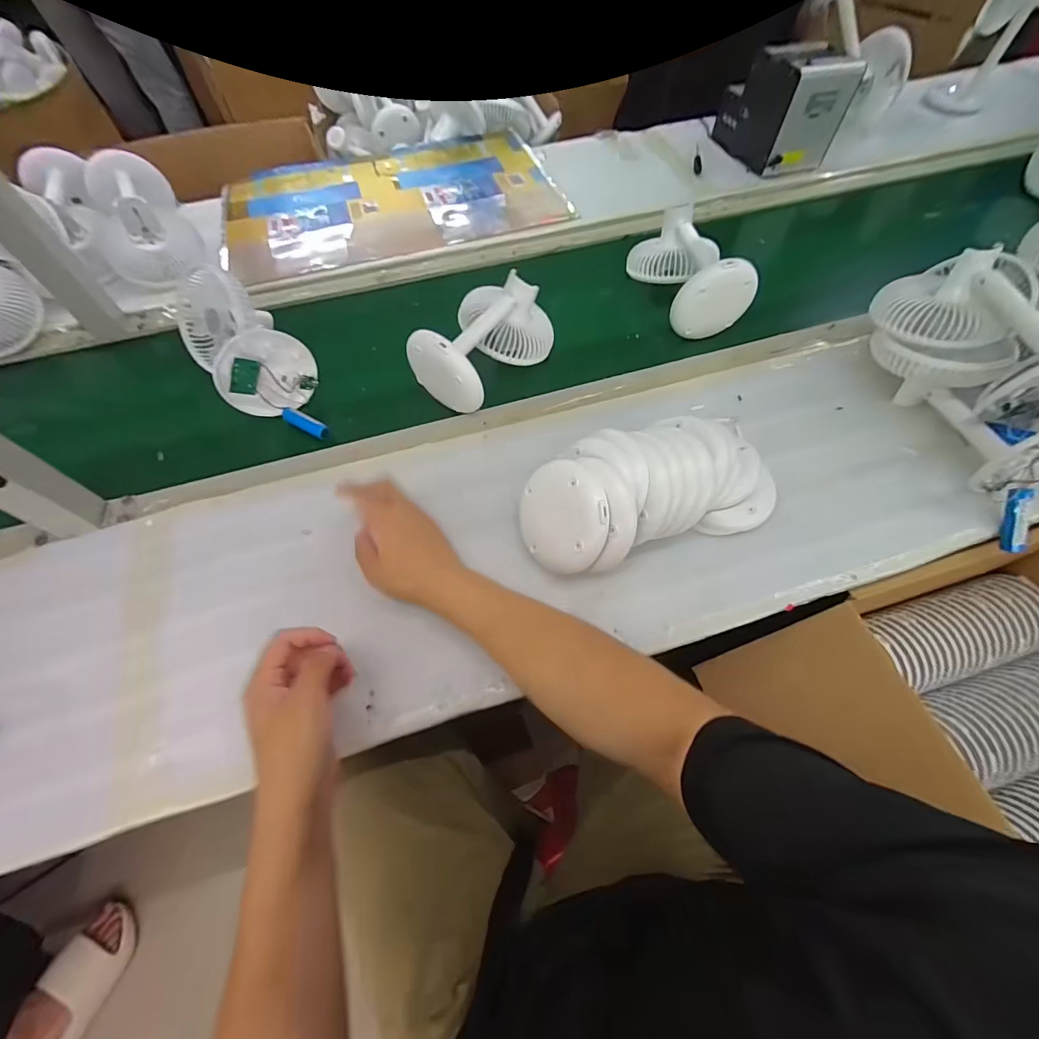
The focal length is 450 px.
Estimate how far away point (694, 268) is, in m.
0.59
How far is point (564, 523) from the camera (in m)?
0.43
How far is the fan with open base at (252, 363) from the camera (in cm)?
57.9
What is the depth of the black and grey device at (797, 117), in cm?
83.2
